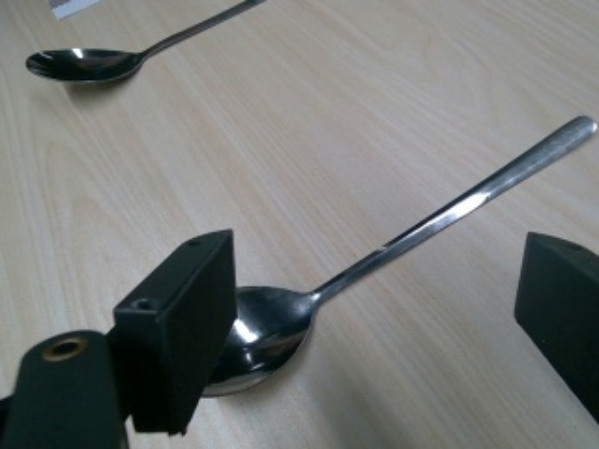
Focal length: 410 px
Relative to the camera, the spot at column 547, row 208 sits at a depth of 144 millimetres.
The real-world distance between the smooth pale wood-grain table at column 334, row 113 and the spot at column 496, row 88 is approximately 74 millimetres.
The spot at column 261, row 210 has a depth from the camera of 168 millimetres.
